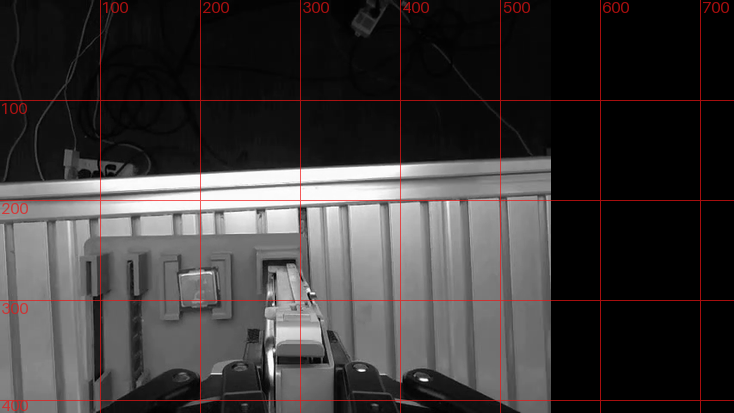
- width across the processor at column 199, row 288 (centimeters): 3.5
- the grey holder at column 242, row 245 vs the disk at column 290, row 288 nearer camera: disk
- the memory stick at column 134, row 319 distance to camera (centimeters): 30.0
